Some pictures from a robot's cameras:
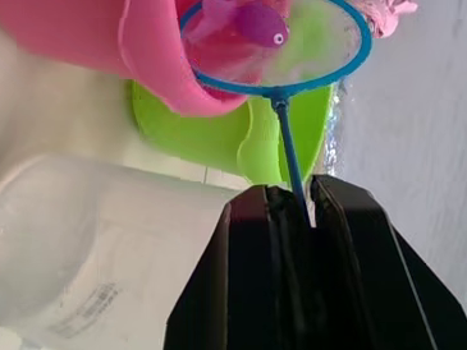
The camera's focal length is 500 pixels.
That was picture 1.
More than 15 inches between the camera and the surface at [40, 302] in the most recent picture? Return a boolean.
False
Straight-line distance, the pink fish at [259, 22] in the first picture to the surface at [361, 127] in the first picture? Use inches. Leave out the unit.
23
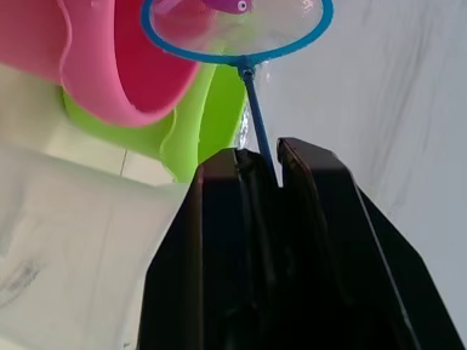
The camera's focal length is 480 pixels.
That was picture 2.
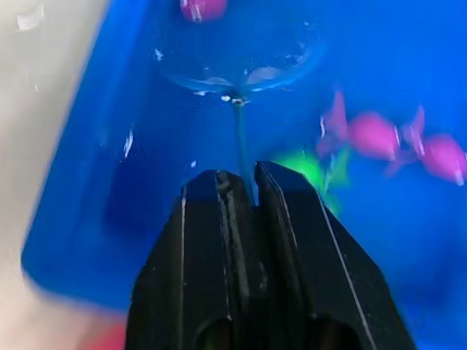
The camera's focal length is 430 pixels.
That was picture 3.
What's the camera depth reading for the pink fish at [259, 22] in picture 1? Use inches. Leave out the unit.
7
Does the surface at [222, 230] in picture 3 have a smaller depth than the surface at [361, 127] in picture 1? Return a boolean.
True
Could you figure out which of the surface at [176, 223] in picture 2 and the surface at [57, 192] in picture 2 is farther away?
surface at [57, 192] in picture 2
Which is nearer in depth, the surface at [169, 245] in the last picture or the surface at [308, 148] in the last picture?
surface at [169, 245] in the last picture
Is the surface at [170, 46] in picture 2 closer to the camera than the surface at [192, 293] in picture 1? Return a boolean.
False
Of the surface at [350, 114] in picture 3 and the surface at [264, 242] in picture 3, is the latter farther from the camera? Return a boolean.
False
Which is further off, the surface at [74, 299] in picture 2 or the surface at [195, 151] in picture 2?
surface at [195, 151] in picture 2
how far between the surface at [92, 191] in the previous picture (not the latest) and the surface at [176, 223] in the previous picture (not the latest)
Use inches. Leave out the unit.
6
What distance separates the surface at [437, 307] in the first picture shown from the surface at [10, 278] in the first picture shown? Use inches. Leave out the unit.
8
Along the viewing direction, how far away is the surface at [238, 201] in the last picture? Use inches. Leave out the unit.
3
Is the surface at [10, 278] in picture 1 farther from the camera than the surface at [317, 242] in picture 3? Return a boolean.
True
